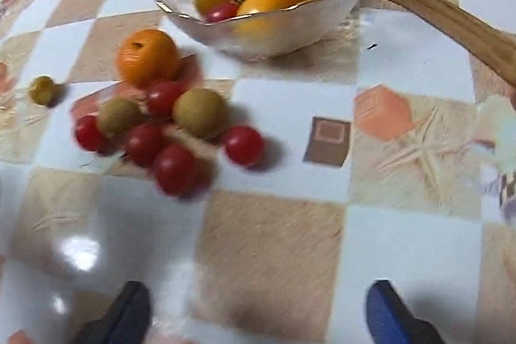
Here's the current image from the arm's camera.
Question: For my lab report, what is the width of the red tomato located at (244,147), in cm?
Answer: 1.8

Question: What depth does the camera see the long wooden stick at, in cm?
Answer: 16.0

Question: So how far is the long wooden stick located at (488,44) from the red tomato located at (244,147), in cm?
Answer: 15.1

